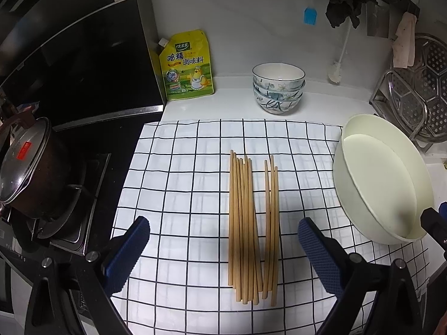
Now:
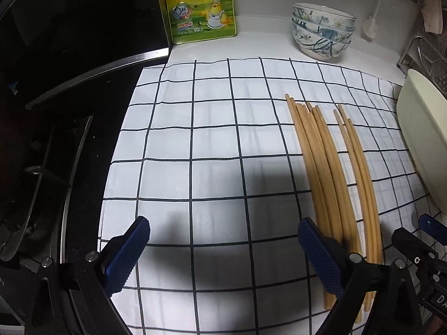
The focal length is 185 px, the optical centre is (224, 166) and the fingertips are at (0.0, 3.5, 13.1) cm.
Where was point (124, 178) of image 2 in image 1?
[129, 197]
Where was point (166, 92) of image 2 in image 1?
[157, 146]
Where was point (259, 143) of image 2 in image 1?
[204, 184]
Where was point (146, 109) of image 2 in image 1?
[144, 156]
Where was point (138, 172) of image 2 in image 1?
[137, 195]
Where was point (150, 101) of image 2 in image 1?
[147, 152]
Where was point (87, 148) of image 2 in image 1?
[107, 175]
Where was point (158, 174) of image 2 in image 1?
[148, 197]
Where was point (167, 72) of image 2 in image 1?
[159, 130]
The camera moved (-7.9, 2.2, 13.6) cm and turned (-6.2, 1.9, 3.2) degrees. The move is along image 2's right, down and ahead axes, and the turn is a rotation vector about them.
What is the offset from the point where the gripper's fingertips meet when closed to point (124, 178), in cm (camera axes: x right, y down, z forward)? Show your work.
In image 1: (129, 197)
Lens distortion: too large to triangulate
Estimated depth ≈ 15.6 cm
Right of the camera ≈ -9.4 cm
Down from the camera ≈ 1.2 cm
Offset = (right, down, depth) − fingertips = (-9.4, 1.2, 15.6) − (0.0, 3.5, 13.1) = (-9.4, -2.3, 2.5) cm
Between the fingers? no
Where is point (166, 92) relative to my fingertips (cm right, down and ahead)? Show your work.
In image 1: (157, 146)
Lens distortion: too large to triangulate
Estimated depth ≈ 20.8 cm
Right of the camera ≈ -7.1 cm
Down from the camera ≈ -9.2 cm
Offset = (right, down, depth) − fingertips = (-7.1, -9.2, 20.8) − (0.0, 3.5, 13.1) = (-7.1, -12.7, 7.7) cm
Between the fingers? no
